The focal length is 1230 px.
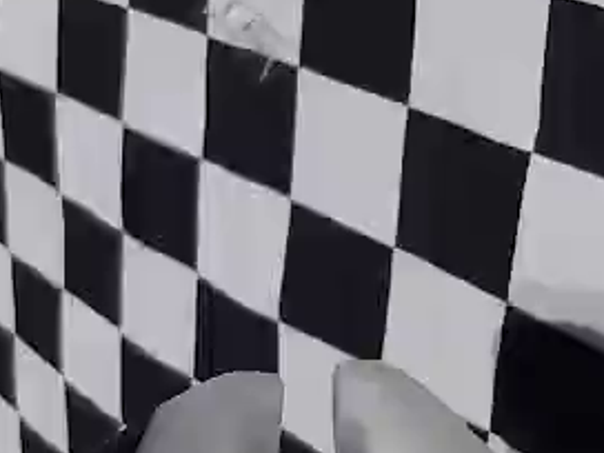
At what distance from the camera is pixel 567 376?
14.9 cm

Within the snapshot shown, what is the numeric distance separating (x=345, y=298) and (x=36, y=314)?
0.091m

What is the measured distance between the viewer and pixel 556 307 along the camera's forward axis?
0.147 meters

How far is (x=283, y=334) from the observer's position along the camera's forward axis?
186 mm

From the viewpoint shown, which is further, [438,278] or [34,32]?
[34,32]

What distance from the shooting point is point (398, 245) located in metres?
0.164

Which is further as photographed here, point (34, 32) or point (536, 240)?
point (34, 32)

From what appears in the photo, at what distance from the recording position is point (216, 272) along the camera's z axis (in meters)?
0.194

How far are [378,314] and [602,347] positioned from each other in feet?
0.123

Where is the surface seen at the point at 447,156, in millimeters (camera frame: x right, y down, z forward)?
(18, -9, 154)

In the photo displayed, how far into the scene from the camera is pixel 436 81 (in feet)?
0.497

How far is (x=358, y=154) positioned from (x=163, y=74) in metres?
0.042

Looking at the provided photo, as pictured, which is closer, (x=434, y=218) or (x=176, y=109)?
(x=434, y=218)

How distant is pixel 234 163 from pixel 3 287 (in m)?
0.087

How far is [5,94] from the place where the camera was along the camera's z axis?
228 millimetres

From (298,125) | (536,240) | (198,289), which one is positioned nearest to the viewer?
(536,240)

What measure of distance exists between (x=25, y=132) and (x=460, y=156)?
10.3 centimetres

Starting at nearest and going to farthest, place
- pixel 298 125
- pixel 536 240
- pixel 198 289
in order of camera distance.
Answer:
1. pixel 536 240
2. pixel 298 125
3. pixel 198 289

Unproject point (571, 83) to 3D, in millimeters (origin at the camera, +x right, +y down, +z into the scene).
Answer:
(31, -16, 137)

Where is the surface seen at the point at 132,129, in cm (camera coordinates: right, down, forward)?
(-2.8, -1.6, 20.1)

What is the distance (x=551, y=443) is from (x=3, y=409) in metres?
0.153

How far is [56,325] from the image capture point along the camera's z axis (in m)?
0.237

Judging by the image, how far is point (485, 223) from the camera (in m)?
0.152
